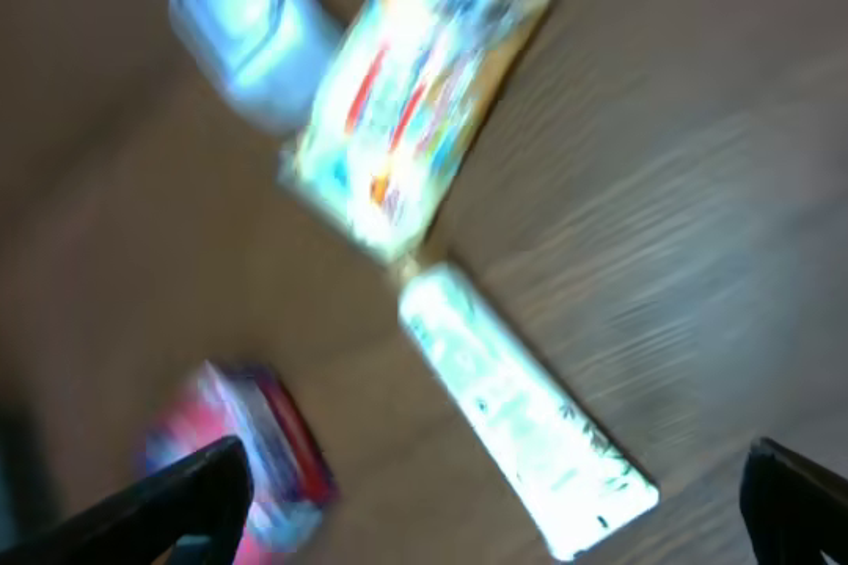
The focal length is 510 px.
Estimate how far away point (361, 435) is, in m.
0.384
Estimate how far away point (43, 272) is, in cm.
59.0
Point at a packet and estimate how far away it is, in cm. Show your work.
Pixel: (409, 87)
Opposite edges: (334, 61), (471, 134)
Span in pixels = sqrt((471 - 334)**2 + (134 - 61)**2) = 155 px
True span ~ 11.5 cm
Distance = focal length * true span / span in pixels = 510 * 11.5 / 155 = 37.8 cm
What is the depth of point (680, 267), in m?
0.305
